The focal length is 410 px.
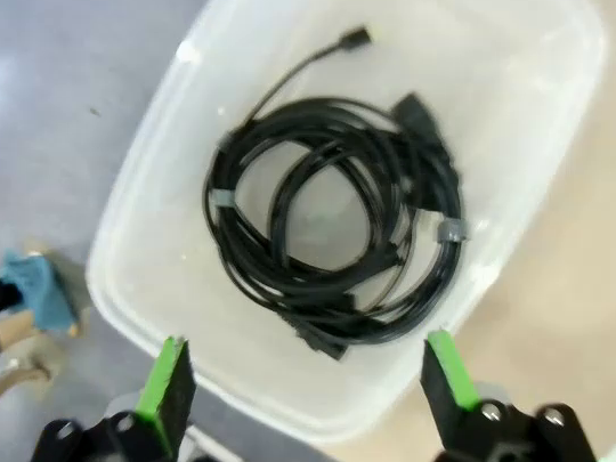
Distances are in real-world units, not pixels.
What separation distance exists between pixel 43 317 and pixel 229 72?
4.619 ft

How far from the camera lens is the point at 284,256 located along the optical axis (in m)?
0.301

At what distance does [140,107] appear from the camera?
48.91 inches

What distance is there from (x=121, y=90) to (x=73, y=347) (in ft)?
3.330

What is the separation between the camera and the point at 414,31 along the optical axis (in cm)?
29.0

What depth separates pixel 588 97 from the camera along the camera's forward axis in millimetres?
191

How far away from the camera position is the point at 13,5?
4.060ft

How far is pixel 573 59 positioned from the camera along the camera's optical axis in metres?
0.201

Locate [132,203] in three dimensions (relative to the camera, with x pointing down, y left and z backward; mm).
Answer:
(-17, 110, -244)

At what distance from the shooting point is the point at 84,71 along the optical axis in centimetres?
124.2

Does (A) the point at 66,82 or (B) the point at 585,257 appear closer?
(B) the point at 585,257

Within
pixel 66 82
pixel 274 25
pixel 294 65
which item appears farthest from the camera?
pixel 66 82

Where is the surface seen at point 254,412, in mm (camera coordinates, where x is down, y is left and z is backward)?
(112, 33, -236)

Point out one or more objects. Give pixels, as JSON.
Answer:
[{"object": "clear plastic bin", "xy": [144, 200]}]

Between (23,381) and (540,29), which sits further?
(23,381)

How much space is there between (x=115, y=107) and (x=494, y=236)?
4.417ft

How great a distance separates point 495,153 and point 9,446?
99.91 inches

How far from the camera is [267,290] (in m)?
0.293
